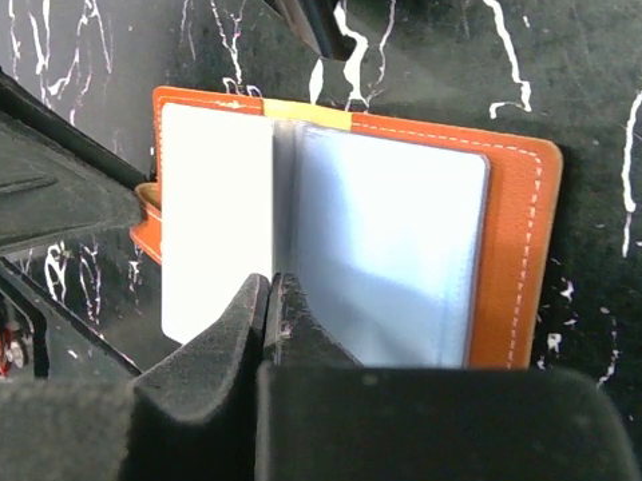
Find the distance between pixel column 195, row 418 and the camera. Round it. About 4 cm
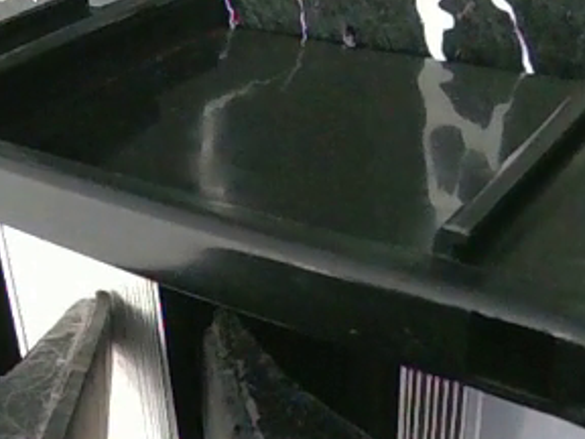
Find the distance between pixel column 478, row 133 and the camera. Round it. About 12 cm
